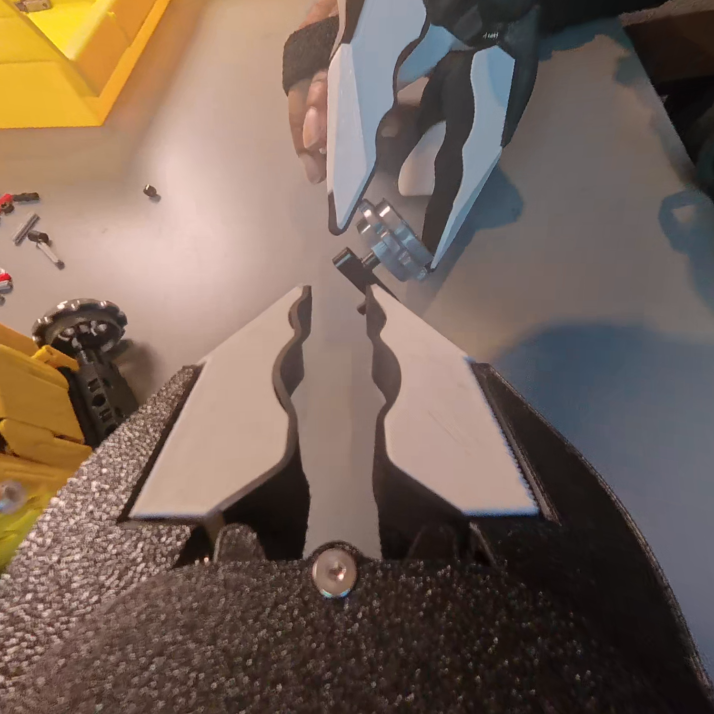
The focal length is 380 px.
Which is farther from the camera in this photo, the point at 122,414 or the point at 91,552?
the point at 122,414

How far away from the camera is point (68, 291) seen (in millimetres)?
222

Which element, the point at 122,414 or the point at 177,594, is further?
the point at 122,414

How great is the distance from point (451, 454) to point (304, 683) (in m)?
0.042

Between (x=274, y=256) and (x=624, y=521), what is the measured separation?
0.200m

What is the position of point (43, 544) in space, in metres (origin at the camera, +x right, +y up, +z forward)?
(-0.048, -0.028, 0.059)

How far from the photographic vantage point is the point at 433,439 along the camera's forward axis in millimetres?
78

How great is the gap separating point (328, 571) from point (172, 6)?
1.628 ft

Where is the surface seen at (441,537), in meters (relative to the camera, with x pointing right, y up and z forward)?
(0.013, -0.027, 0.062)

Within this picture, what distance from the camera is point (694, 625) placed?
0.146 metres

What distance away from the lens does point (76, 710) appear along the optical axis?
4.3 centimetres

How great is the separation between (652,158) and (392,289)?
17.8cm

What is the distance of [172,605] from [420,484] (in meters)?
0.041

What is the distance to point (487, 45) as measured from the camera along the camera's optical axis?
0.164 meters

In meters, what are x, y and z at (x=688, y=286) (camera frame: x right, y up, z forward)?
(0.165, 0.036, 0.194)

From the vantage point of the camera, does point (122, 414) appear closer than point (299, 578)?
No

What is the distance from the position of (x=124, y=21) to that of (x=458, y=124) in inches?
11.26

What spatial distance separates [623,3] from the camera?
0.863 feet

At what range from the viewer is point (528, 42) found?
166 millimetres

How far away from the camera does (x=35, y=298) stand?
0.222 metres

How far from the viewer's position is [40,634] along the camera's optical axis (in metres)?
0.051
